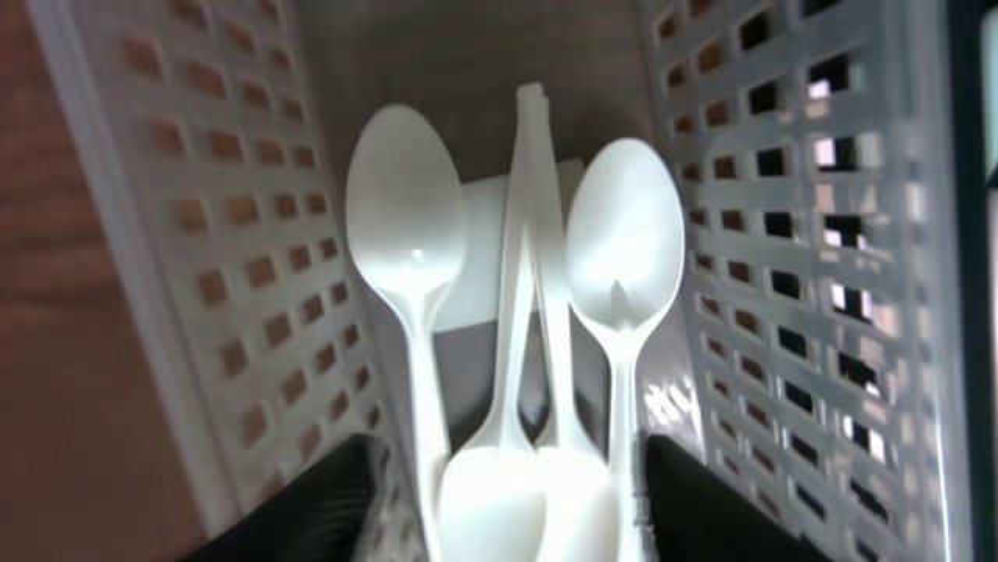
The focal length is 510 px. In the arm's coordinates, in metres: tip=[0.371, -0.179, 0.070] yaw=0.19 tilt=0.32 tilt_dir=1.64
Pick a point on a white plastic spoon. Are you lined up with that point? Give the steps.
White plastic spoon: at (626, 244)
Where the gripper would land: (491, 354)
Offset right in the picture: about 0.038 m
Offset up in the picture: about 0.038 m
Picture right, in the arm's axes = (cos(yaw), sin(yaw)) = (cos(0.19), sin(0.19)) = (0.982, 0.189)
Picture up, in the arm's axes = (-sin(yaw), cos(yaw)) = (-0.189, 0.982)
Move = offset right * picture right + offset up * picture up = 0.038 * (0.982, 0.189) + 0.038 * (-0.189, 0.982) = (0.030, 0.044) m
New position = tip + move = (0.371, -0.179) + (0.030, 0.044) = (0.401, -0.135) m
Length of the move = sqrt(0.030^2 + 0.044^2) = 0.053 m
Lined up (within 0.02 m)? 0.053 >= 0.02, so no
